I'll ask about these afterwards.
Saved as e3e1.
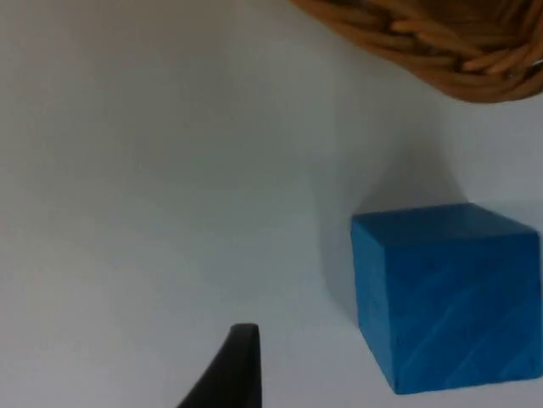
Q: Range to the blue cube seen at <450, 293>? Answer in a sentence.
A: Its depth is about 15.5 centimetres.
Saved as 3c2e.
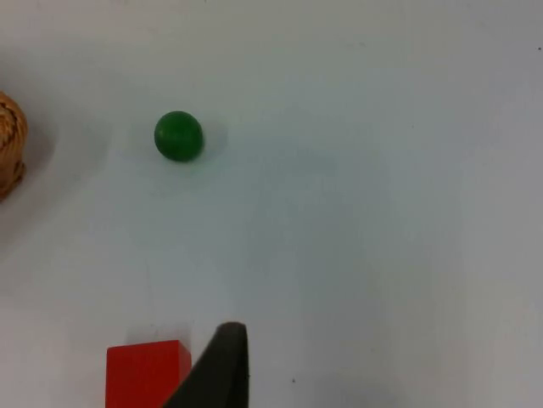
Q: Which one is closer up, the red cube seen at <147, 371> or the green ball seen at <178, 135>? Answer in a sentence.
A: The red cube is nearer.
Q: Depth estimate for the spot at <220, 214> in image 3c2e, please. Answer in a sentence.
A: The depth is 45.5 centimetres.
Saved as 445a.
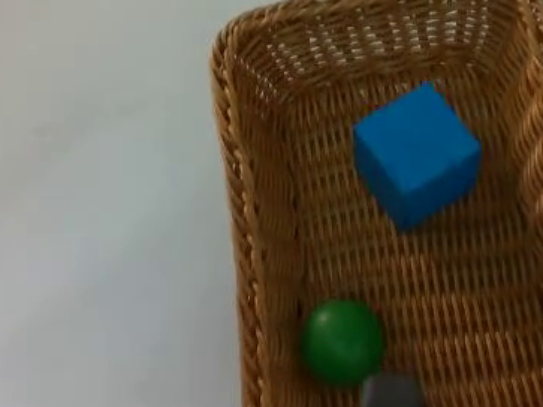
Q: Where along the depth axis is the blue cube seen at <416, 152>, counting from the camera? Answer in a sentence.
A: It's 46.9 centimetres away.
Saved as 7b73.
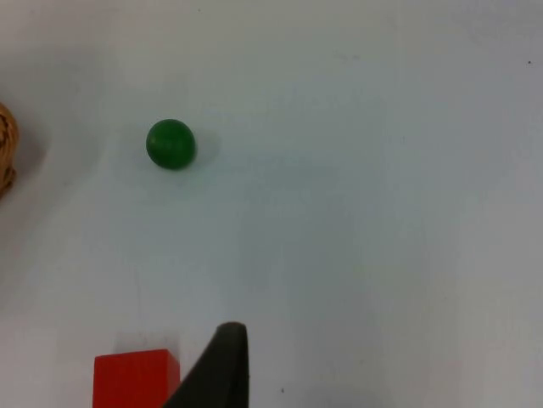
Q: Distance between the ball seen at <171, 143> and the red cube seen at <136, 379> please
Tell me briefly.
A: Somewhere around 20.4 centimetres.
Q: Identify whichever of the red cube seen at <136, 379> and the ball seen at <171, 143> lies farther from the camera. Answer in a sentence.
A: The ball sits farther back.
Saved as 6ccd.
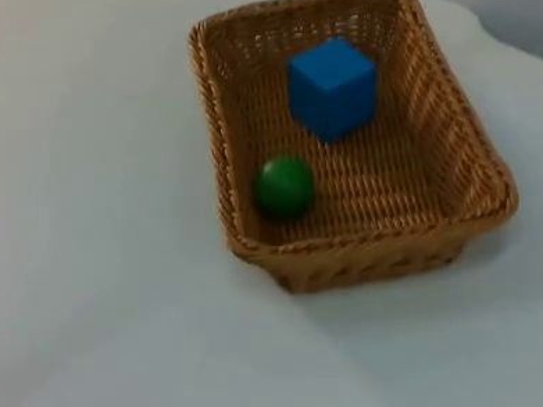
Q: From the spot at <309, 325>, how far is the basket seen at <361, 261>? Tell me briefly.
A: Roughly 5.5 centimetres in a straight line.
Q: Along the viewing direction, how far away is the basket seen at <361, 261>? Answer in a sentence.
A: The depth is 55.8 centimetres.
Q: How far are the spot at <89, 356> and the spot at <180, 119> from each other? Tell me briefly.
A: Somewhere around 25.3 centimetres.
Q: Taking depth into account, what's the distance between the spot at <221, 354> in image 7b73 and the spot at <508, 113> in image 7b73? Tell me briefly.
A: Estimated: 48.6 centimetres.
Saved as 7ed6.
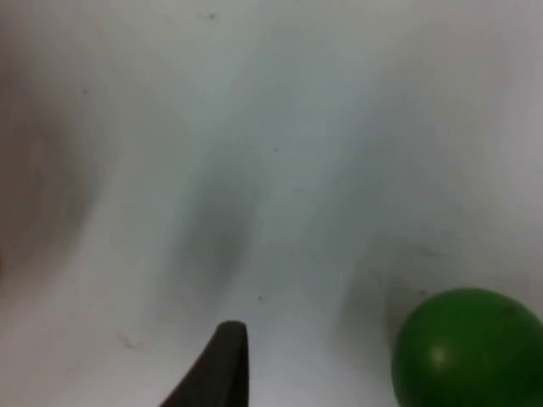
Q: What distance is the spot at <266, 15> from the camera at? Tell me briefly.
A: Close to 18.2 centimetres.
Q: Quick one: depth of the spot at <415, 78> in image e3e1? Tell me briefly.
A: Roughly 19.1 centimetres from the viewpoint.
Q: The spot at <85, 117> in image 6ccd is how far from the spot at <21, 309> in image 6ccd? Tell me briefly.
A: Looks like 21.3 centimetres.
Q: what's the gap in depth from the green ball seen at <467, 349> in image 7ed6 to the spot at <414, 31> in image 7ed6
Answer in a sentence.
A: The spot at <414, 31> in image 7ed6 sits 5.2 centimetres further back.
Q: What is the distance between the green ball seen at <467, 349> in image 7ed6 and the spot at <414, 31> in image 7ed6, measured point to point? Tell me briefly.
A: 11.0 centimetres
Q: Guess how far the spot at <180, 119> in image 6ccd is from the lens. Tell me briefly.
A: Looks like 72.8 centimetres.
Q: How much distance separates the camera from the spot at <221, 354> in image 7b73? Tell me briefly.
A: About 9.9 centimetres from the camera.
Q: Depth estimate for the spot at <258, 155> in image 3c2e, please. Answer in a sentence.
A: I'd say 48.1 centimetres.
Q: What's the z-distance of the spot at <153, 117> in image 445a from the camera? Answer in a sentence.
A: It's about 57.5 centimetres away.
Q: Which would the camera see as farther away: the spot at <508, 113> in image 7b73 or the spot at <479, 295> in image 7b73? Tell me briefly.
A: the spot at <508, 113> in image 7b73
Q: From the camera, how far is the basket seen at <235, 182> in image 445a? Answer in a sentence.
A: I'd estimate 48.0 centimetres.
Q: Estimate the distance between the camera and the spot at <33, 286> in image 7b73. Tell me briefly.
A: Looks like 43.0 centimetres.
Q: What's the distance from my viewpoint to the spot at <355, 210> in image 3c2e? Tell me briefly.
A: Looks like 45.0 centimetres.
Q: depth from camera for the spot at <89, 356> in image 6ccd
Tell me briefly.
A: Somewhere near 54.7 centimetres.
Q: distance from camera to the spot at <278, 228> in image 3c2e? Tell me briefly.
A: About 44.5 centimetres.
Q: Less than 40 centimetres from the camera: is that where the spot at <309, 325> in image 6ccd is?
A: no
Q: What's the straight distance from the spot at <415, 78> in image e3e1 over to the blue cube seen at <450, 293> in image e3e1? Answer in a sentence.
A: I'd say 8.1 centimetres.
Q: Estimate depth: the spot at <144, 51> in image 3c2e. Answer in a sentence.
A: I'd say 54.7 centimetres.
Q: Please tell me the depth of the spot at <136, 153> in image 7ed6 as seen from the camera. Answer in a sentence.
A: I'd estimate 17.6 centimetres.
